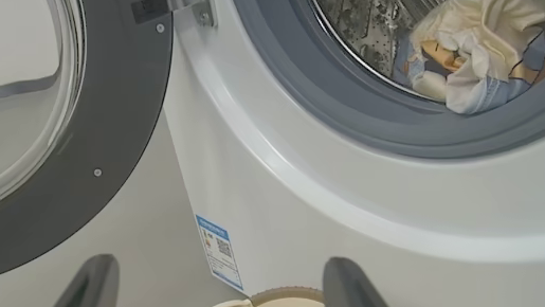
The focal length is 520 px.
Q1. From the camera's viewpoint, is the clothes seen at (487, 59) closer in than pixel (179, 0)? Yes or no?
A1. Yes

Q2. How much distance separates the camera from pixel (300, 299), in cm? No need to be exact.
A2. 55 cm

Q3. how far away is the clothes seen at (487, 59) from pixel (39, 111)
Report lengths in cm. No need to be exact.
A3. 38 cm

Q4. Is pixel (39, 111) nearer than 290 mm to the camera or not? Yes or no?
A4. No

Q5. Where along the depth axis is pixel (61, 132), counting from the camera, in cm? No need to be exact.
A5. 48 cm

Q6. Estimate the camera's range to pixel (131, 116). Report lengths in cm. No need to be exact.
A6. 52 cm

